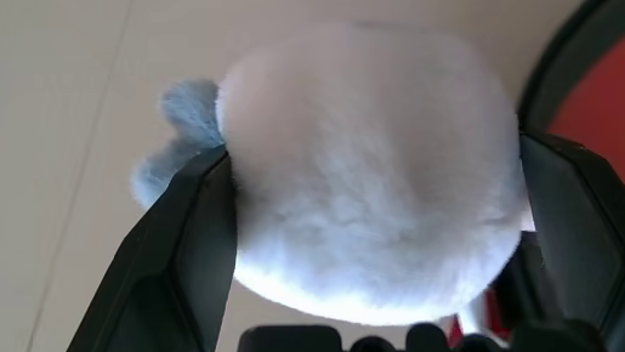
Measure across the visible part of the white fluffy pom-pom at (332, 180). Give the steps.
Physical size ≈ 7.3 cm
Edges: (310, 313), (359, 23)
Apparent size = √((359 - 310)² + (313 - 23)²) = 294 px
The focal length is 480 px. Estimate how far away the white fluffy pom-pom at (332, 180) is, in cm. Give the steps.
Depth = focal length × physical size / apparent size = 480 × 7.3 / 294 = 11.9 cm
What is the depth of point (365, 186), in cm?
11.0
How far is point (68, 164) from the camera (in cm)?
38.8
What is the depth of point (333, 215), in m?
0.111
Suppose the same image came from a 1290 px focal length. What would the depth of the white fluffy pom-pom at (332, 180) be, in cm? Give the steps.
Depth = focal length × physical size / apparent size = 1290 × 7.3 / 294 = 32.0 cm
